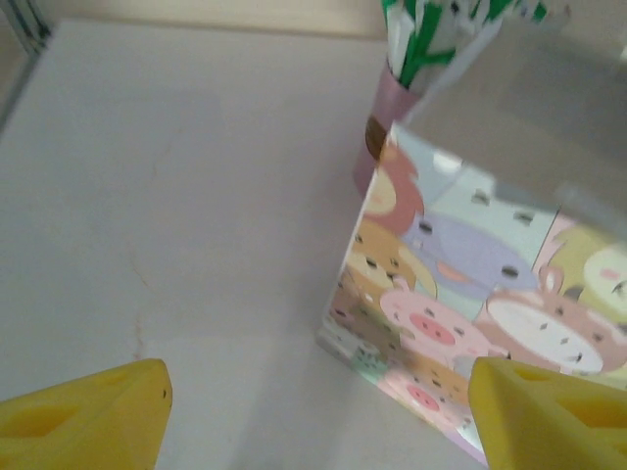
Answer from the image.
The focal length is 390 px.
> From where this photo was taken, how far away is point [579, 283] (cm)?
13.8 cm.
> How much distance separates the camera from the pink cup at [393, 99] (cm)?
34.1 cm.
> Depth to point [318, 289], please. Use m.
0.388 m.
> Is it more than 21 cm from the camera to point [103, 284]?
Yes.
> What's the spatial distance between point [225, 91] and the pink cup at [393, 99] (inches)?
11.0 in.
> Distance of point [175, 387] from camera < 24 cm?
No.
